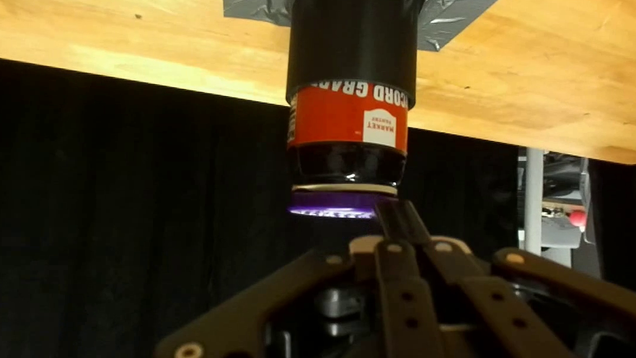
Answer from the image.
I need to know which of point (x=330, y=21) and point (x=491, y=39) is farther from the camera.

point (x=491, y=39)

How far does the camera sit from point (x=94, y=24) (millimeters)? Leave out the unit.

330

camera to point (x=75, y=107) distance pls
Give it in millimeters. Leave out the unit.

600

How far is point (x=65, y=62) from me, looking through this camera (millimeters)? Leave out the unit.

407

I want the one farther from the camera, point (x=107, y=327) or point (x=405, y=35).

point (x=107, y=327)

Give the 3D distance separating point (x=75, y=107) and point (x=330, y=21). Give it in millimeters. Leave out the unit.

502

